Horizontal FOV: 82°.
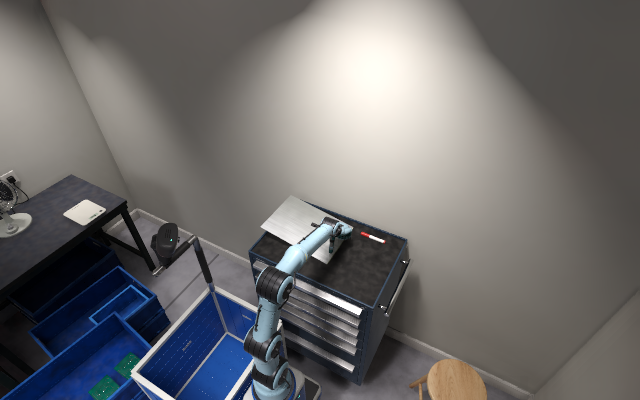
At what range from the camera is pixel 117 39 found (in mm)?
2074

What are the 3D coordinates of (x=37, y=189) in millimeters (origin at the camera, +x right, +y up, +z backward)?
(-1962, 73, -2543)

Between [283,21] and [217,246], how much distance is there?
1.999 meters

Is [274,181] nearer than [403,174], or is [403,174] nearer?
[403,174]

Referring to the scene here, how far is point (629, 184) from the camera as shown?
1227 millimetres

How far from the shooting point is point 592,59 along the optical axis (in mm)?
1075

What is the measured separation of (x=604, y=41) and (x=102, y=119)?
9.621ft

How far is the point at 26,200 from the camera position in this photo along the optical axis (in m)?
2.483

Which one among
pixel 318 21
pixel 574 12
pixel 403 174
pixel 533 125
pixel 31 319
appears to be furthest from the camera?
pixel 31 319

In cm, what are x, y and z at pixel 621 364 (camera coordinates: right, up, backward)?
(112.8, -61.5, -136.9)

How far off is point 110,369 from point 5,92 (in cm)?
175.4

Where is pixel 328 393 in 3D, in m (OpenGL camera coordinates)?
(0.052, -1.189, -2.250)

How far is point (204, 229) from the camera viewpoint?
9.698 feet

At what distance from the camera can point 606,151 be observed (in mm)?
1201

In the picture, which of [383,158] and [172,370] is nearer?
[383,158]

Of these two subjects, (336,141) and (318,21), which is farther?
(336,141)

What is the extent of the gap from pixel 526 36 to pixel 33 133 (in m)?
2.828

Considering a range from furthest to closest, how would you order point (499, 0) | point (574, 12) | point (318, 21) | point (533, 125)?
point (318, 21), point (533, 125), point (499, 0), point (574, 12)

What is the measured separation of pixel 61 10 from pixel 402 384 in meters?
3.060

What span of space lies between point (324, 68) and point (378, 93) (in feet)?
0.833

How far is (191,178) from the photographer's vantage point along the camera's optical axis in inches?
101.68

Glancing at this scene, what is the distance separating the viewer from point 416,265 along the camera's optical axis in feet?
6.492

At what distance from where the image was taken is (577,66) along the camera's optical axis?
43.43 inches
